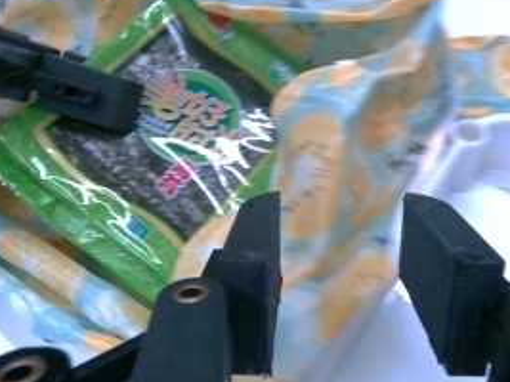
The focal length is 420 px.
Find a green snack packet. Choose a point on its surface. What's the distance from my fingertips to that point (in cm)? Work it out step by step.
Where the fingertips would meet: pixel (339, 224), depth: about 11.2 cm
Green snack packet: pixel (128, 190), depth: about 18.5 cm
Ahead = object depth - fingertip depth = 18.5 - 11.2 = 7.3 cm
Right of the fingertips: about -8.8 cm
Down from the fingertips: about -1.1 cm
Straight-line distance = sqrt(ahead^2 + right^2 + down^2) = sqrt(7.3^2 + (-8.8)^2 + (-1.1)^2) = 11.5 cm
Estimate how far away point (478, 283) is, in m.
0.072
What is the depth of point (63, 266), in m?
0.177
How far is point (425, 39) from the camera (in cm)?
17.6
